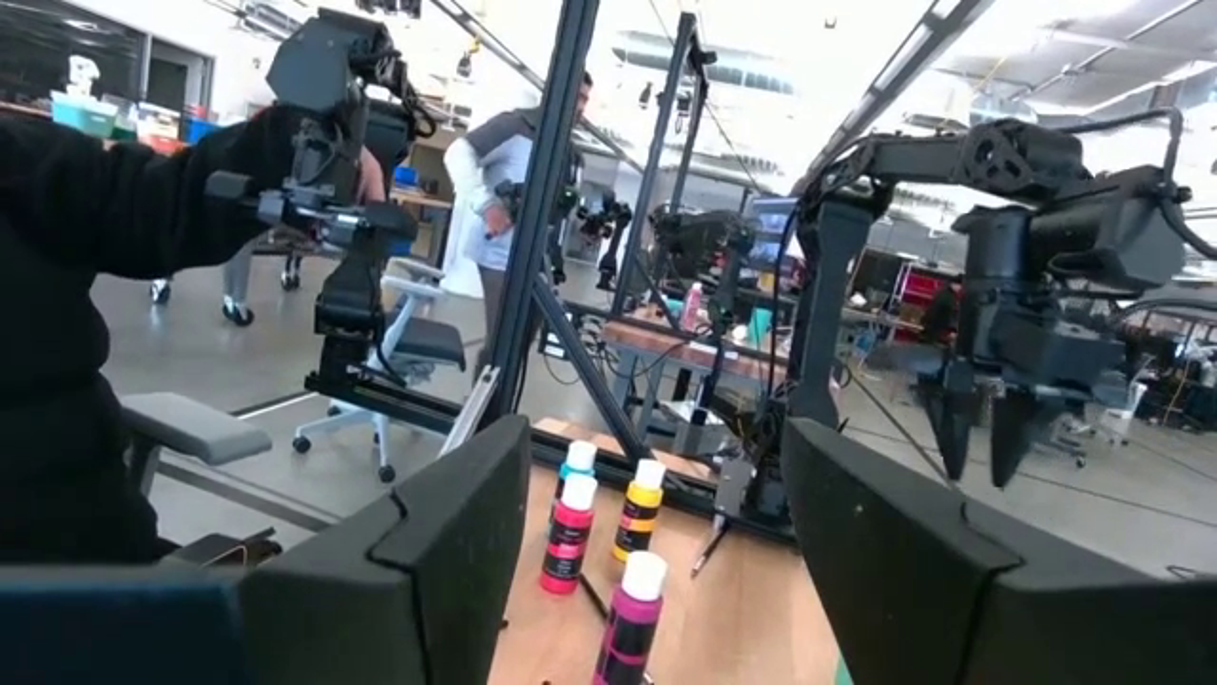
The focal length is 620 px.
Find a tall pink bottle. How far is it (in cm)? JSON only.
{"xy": [639, 592], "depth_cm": 40.7}
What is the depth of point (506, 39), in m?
4.972
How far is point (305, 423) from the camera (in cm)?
275.6
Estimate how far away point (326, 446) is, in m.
2.584
